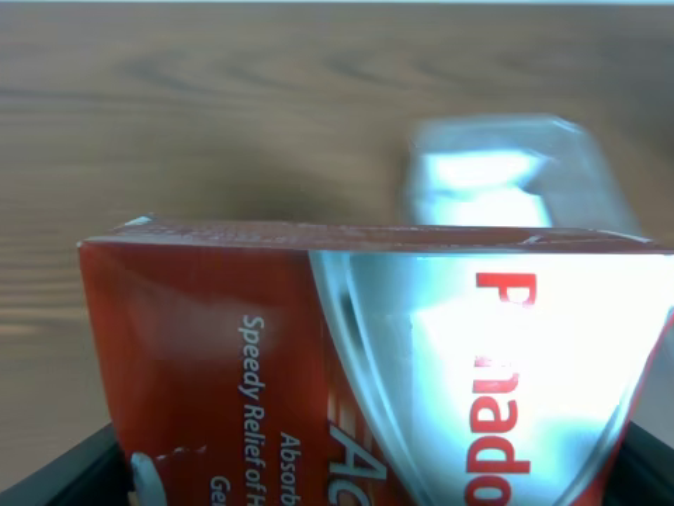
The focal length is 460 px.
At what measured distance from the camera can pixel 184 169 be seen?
0.41 m

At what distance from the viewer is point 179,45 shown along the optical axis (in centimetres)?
46.5

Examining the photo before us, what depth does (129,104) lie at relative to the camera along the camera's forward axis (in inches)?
16.82

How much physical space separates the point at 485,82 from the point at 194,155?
0.32 m

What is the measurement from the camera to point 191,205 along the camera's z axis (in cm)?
39.0

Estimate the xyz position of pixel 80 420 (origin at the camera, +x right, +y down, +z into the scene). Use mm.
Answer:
(-173, 113, 311)

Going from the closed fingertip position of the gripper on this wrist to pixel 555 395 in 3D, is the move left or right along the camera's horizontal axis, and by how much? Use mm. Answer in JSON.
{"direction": "right", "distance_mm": 28}

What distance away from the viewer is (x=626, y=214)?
442mm

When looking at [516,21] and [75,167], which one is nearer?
[75,167]

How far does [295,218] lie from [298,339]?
33.8 cm

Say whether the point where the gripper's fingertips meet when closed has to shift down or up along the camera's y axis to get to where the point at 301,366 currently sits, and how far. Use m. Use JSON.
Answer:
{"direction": "up", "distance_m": 0.018}

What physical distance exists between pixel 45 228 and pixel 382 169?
0.943ft

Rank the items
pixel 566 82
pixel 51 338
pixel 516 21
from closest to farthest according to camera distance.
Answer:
pixel 51 338 → pixel 566 82 → pixel 516 21

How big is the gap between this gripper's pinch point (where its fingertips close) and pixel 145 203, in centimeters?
34.2

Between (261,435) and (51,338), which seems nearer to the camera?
(261,435)

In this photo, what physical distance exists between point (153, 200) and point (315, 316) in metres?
0.36

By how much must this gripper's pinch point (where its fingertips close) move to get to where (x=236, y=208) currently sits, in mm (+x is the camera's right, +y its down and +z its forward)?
(-88, -72, 299)

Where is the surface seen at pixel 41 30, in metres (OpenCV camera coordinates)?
(-0.289, -0.218, 0.453)

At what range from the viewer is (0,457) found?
0.30 m

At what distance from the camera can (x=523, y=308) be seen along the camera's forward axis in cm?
6.0

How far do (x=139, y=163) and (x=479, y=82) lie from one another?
14.13 inches

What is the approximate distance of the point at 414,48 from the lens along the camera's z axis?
0.51m

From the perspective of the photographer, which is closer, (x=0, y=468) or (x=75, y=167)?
(x=0, y=468)

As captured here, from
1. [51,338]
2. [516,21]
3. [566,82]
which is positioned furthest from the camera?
[516,21]

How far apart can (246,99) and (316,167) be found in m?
0.10

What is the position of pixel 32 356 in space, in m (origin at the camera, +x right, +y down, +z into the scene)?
(-0.214, 0.073, 0.326)

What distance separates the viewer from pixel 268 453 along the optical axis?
0.07m
